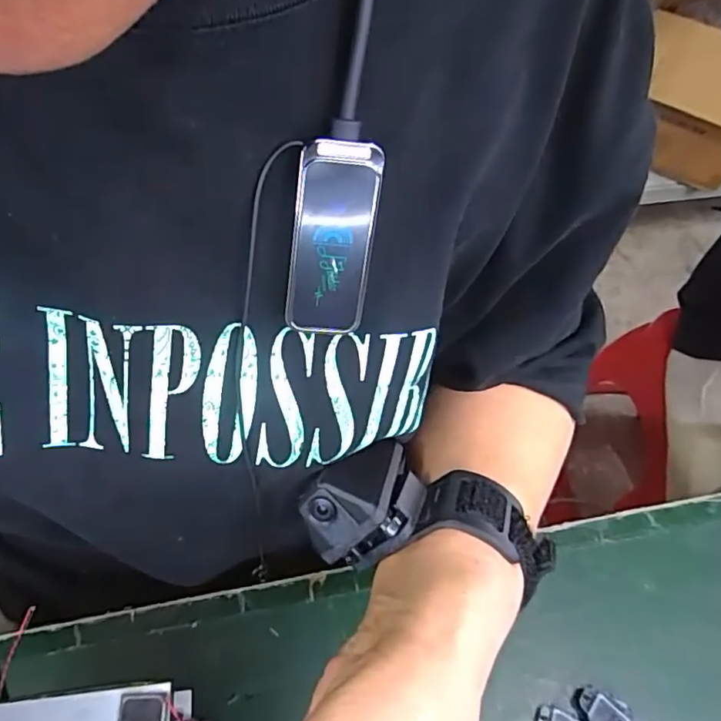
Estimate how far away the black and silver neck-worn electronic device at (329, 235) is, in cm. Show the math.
Opposite edges: (345, 140), (322, 332)
Actual span ~ 6.4 cm
Span in the image = sqrt((345 - 322)**2 + (332 - 140)**2) = 193 px
Focal length ~ 560 px
Distance = focal length * actual span / span in the image = 560 * 6.4 / 193 = 18.6 cm
